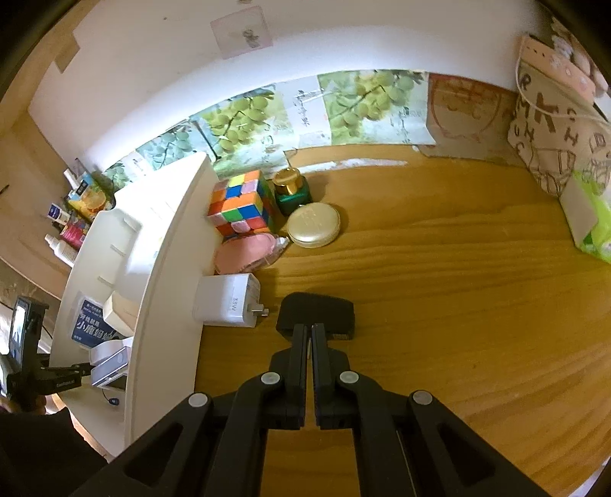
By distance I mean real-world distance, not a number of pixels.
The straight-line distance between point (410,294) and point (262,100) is 332 millimetres.
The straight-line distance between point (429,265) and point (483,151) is 235 millimetres.
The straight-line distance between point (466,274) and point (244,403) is 209 millimetres.
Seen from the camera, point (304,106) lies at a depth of 293 millimetres.
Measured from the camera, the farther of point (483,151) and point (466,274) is point (483,151).
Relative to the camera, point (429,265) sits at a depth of 198 millimetres.
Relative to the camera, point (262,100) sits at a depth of 283 millimetres.
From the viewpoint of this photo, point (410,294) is 191 millimetres away.
